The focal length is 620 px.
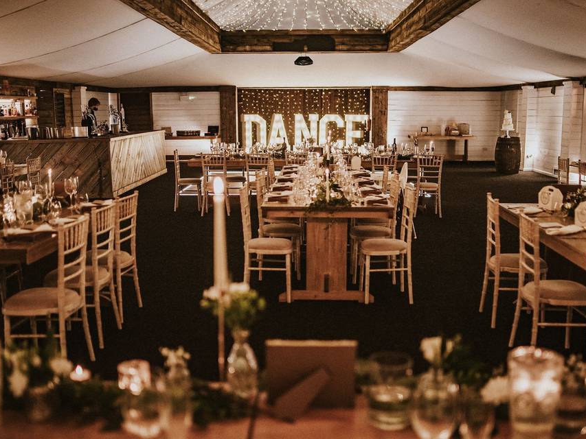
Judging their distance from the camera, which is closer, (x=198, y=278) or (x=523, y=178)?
(x=198, y=278)

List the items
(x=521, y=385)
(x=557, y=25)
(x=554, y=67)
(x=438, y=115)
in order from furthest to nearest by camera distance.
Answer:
(x=438, y=115)
(x=554, y=67)
(x=557, y=25)
(x=521, y=385)

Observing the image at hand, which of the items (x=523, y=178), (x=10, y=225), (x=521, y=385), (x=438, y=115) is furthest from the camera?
(x=438, y=115)

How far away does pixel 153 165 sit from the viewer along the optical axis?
13727 millimetres

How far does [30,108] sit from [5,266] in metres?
9.35

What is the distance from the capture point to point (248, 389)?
1729 mm

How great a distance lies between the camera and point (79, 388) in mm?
1720

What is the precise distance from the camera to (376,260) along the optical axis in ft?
19.3

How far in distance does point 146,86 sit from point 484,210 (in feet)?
36.2

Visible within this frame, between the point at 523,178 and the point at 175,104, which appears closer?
the point at 523,178

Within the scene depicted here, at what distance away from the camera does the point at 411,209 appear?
17.0ft

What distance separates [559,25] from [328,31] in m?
5.72

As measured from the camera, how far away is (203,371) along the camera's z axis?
3807 millimetres

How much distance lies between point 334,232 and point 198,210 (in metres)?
4.95

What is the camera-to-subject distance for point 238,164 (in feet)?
32.8

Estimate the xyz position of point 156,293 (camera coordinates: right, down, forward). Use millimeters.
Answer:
(-1189, 652, 5451)

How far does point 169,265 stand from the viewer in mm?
6445

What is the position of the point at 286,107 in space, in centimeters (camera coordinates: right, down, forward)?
(-17, -316, 1746)

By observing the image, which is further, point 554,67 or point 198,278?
point 554,67

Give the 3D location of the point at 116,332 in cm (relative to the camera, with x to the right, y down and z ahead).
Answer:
(-129, 82, 455)

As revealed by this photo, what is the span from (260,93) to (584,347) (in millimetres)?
14214

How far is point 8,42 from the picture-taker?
28.9ft

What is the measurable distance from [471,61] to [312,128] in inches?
213
